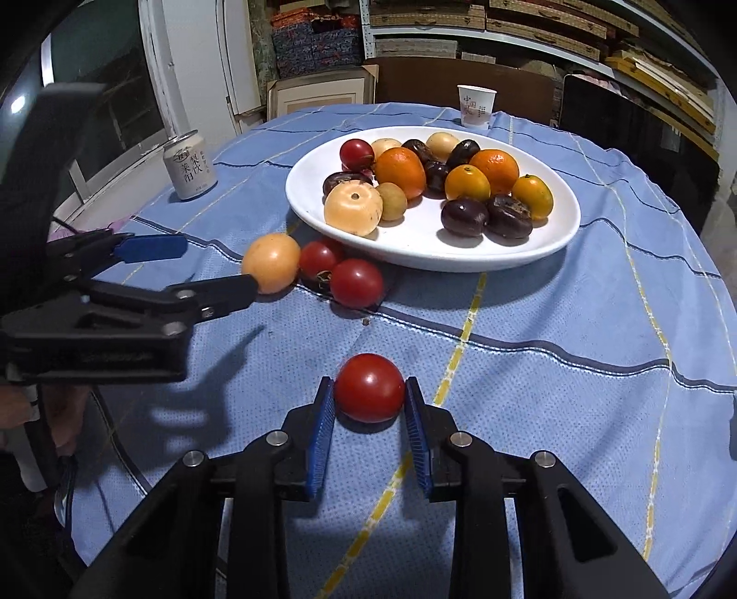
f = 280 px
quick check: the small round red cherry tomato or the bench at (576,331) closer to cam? The small round red cherry tomato
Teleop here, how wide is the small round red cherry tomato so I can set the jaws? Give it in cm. 3.0 cm
